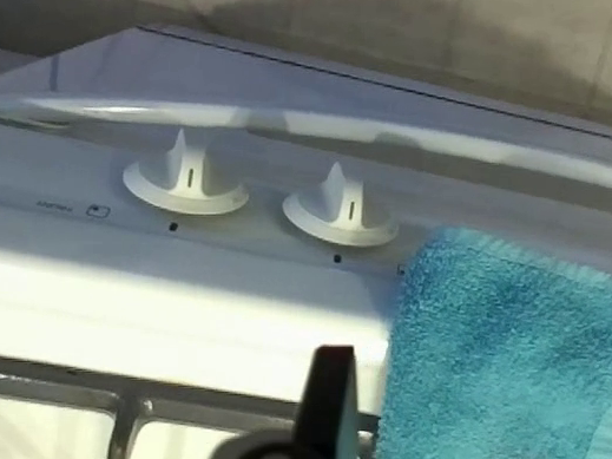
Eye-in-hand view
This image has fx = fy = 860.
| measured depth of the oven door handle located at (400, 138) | 0.51 meters |
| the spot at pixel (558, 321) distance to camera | 0.37 meters |
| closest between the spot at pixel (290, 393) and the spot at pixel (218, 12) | the spot at pixel (290, 393) |
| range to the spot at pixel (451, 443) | 0.37 meters |
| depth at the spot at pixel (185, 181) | 0.42 meters |
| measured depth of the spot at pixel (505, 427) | 0.37 meters |
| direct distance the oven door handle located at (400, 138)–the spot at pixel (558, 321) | 0.18 meters |
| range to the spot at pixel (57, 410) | 0.42 meters |
